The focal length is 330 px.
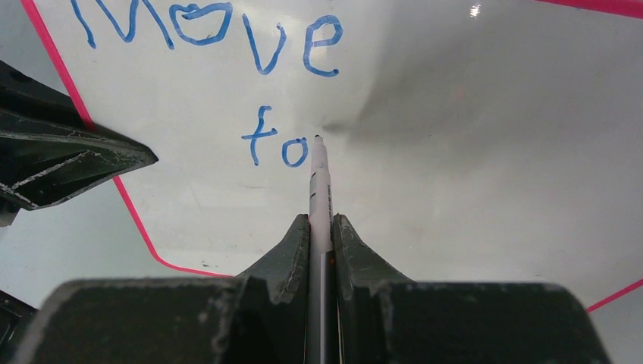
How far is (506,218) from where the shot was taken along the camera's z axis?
8.97 inches

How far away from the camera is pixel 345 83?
16.8 cm

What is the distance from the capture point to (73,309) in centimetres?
3.2

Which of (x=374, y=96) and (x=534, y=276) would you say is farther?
(x=534, y=276)

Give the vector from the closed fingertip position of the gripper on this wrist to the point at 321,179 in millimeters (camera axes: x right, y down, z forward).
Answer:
(-1, -19, 3)

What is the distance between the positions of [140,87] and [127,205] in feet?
0.413

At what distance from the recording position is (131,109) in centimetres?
19.7

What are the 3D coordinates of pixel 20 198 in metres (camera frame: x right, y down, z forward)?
(-0.191, 0.009, 0.203)

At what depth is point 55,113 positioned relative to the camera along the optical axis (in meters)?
0.199

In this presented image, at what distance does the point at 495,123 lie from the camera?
0.174 m

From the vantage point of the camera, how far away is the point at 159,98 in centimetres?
18.9

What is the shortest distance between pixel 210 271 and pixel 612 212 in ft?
1.112

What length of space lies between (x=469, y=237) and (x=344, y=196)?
0.103 m

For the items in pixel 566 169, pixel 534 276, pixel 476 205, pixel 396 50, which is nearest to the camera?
pixel 396 50

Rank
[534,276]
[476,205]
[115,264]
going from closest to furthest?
[476,205] → [534,276] → [115,264]

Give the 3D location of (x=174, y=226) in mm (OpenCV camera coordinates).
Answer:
(-131, 37, 284)

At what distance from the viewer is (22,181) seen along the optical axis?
0.654 ft

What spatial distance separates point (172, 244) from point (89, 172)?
0.113m

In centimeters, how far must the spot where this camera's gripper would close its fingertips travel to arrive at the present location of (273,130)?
7.4

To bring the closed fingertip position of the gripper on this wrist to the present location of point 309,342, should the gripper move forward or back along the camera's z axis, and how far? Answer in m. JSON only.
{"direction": "back", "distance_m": 0.064}

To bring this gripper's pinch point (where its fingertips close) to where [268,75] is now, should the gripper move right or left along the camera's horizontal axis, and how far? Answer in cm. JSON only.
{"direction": "left", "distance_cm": 2.9}

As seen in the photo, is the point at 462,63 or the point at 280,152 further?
the point at 280,152

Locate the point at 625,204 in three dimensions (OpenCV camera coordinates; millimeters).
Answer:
(192, 13, 206)

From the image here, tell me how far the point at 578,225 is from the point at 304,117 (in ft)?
0.668

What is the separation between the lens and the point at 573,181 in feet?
0.646

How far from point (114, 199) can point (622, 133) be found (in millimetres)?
418
